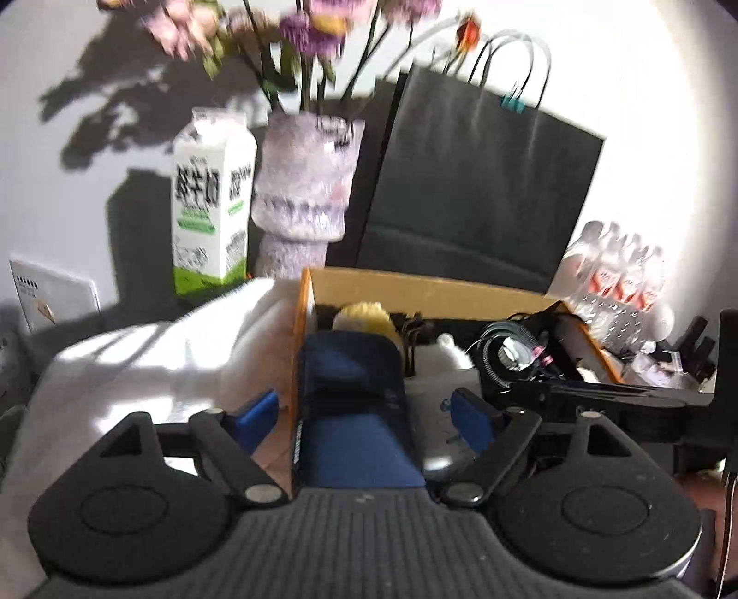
Tell me the distance from the viewpoint to the spot at pixel <593, 423>. I need it in centimeters. A rough figure will do. Answer in JSON. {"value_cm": 8}
which is deeper the spot at pixel <102, 319> or the spot at pixel <400, 254>
Answer in JSON. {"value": "spot at pixel <102, 319>"}
Give me the depth of the spot at pixel <160, 126>. I need it in centimeters. A rough figure will do. Answer in JSON. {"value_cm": 43}
